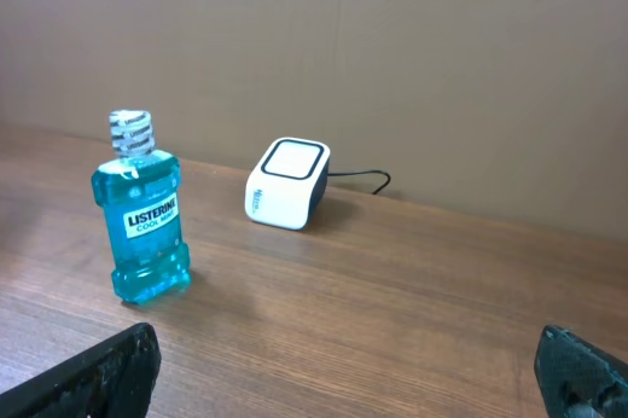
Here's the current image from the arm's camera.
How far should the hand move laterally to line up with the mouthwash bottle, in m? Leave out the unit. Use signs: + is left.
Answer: +0.178
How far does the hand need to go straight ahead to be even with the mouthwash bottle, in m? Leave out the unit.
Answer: 0.228
